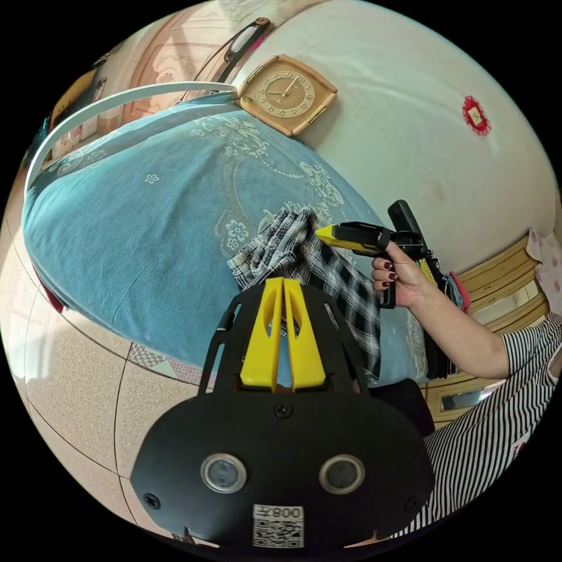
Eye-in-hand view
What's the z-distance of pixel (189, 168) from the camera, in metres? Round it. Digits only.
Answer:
0.29
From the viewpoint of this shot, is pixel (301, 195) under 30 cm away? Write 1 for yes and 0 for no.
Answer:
0
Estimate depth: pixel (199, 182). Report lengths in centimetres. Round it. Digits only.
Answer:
30
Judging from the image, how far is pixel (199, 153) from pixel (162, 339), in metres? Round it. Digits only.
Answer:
0.46
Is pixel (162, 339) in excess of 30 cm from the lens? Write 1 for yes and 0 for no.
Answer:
0
